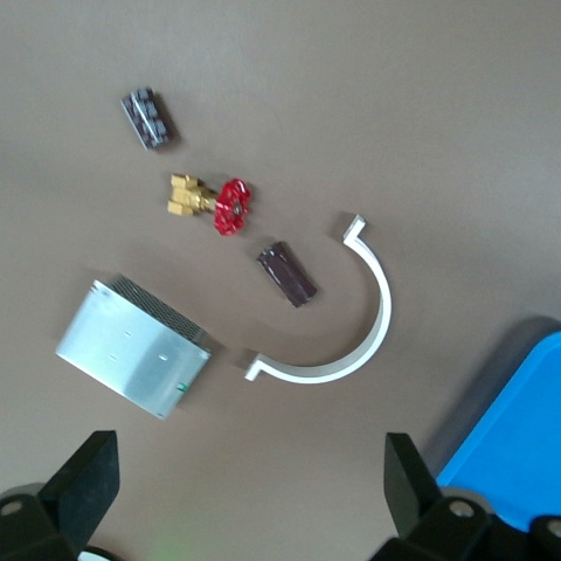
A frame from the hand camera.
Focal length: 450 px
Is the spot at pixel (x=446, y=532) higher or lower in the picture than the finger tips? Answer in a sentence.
The spot at pixel (x=446, y=532) is lower in the picture.
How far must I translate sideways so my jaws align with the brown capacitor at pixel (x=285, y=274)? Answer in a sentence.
It comes to 1.6 cm to the right.
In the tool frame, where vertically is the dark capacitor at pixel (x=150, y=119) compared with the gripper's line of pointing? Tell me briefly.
Approximately 18.6 cm up.
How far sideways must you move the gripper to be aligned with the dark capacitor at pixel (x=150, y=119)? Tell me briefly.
Best guess: 10.3 cm to the left.
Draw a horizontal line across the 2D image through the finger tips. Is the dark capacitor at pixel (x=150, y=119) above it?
Yes.
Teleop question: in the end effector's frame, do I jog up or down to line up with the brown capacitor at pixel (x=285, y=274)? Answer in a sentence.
The gripper should go up.
